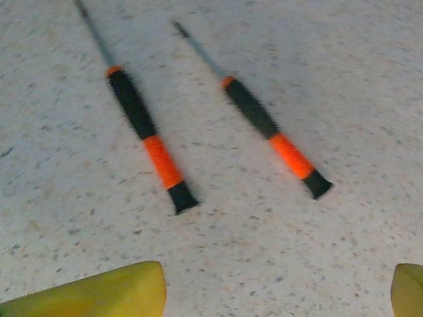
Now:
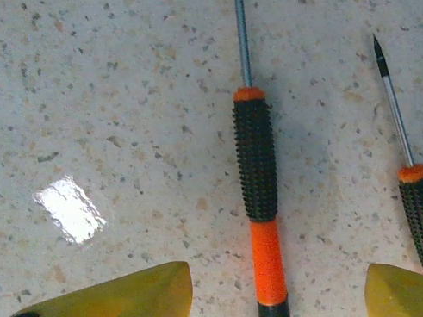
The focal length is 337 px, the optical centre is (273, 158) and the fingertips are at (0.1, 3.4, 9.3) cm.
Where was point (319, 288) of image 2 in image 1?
[208, 175]
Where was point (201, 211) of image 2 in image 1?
[114, 152]
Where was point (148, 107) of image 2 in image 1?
[60, 102]
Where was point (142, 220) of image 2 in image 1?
[79, 170]
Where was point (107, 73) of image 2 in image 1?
[29, 91]
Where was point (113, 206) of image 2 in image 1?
[57, 168]
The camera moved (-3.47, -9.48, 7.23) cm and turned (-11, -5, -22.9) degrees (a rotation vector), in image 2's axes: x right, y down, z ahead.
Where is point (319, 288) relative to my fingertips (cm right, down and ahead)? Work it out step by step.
Same point in image 1: (208, 175)
Lens distortion: small
Corrected for the turn = (208, 175) rotated by (11, 5, 22.9) degrees = (248, 91)
Disparity in y = 91 - 288 = -197 px
Pixels from centre = 91 - 158 = -67 px
Depth = (focal length * move down - pixels from centre * move ahead) / disparity = (337 * (-9.48) - (-67) * 7.23) / (-197) = (-3194.76 - (-484.41)) / (-197) = -2710.35 / (-197) = 13.8 cm
Right of the camera = (x - centre x) * depth / focal length = (319 - 273) * 13.8 / 337 = 1.9 cm
Down from the camera = (y - centre y) * depth / focal length = (288 - 158) * 13.8 / 337 = 5.3 cm
Offset = (right, down, depth) - fingertips = (1.9, 5.3, 13.8) - (0.1, 3.4, 9.3) = (1.8, 1.9, 4.5) cm
Between the fingers? no
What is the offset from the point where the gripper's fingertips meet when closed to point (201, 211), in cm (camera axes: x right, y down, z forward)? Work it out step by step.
Same point in image 1: (114, 152)
Lens distortion: small
Corrected for the turn = (114, 152) rotated by (11, 5, 22.9) degrees = (170, 33)
Disparity in y = 33 - 211 = -178 px
Pixels from centre = 33 - 158 = -125 px
Depth = (focal length * move down - pixels from centre * move ahead) / disparity = (337 * (-9.48) - (-125) * 7.23) / (-178) = (-3194.76 - (-903.75)) / (-178) = -2291.01 / (-178) = 12.9 cm
Right of the camera = (x - centre x) * depth / focal length = (201 - 273) * 12.9 / 337 = -2.8 cm
Down from the camera = (y - centre y) * depth / focal length = (211 - 158) * 12.9 / 337 = 2.0 cm
Offset = (right, down, depth) - fingertips = (-2.8, 2.0, 12.9) - (0.1, 3.4, 9.3) = (-2.9, -1.4, 3.6) cm
Between the fingers? no
